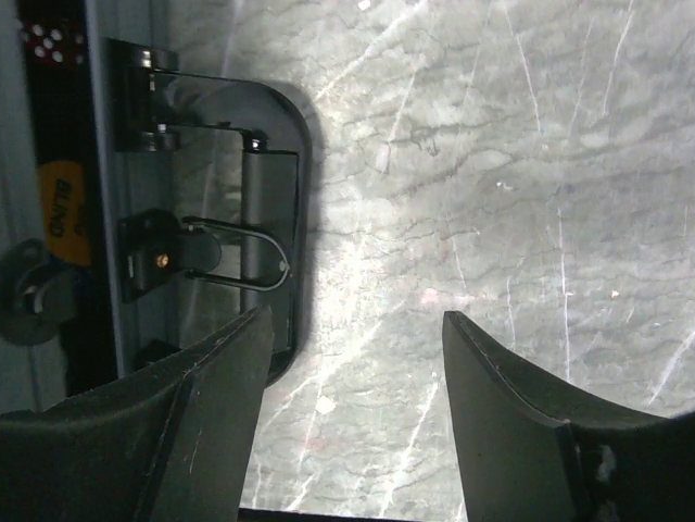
Operator: Identify whichever of the surface at (257, 133) and the surface at (180, 181) lies farther from the camera.
Robot: The surface at (180, 181)
Operator: Guess how far the yellow disc at (62, 212) is from the lens. I need it in centimeters. No need to be exact.
Robot: 22 centimetres
Operator: How far back from the lens is the surface at (446, 250) (centimeters)? No need to be exact.
Robot: 20 centimetres
Operator: Is the surface at (146, 119) or is the surface at (256, 62) the farther one from the camera?
Robot: The surface at (256, 62)
